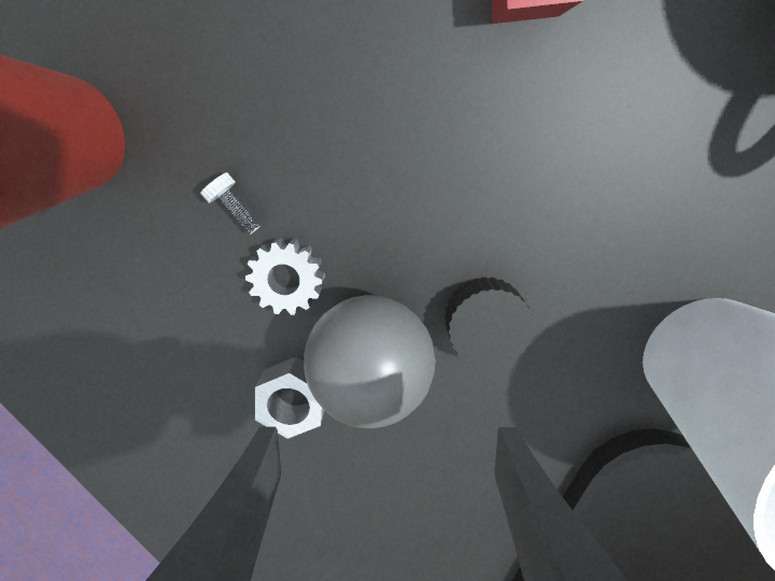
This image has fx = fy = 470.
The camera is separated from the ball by 17.7 cm.
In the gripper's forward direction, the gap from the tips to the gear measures 9.1 cm.
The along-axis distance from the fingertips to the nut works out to 9.2 cm.
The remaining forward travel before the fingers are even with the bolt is 8.9 cm.
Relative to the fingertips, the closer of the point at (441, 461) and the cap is the cap.
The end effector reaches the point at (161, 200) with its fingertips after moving 10.2 cm to the left, 5.8 cm up and 9.8 cm forward.
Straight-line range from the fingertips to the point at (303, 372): 10.1 cm.
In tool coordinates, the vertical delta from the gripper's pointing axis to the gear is 1.8 cm up.
